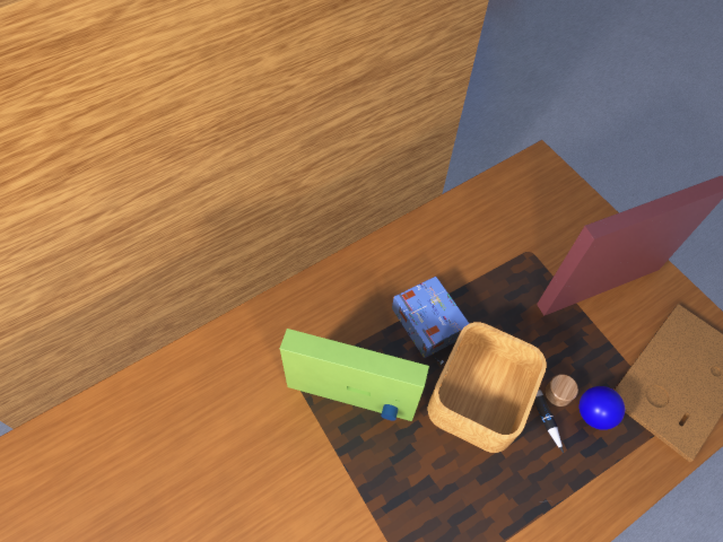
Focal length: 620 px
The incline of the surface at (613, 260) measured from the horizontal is 90°.
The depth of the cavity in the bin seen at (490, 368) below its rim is 61 mm.
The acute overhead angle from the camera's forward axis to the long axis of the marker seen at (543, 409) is 20°.
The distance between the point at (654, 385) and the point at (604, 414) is 121 mm.
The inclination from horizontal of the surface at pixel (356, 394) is 88°.
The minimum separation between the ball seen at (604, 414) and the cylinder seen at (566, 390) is 6 mm.
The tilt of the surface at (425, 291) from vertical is 90°.
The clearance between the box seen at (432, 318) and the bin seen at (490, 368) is 5 mm.
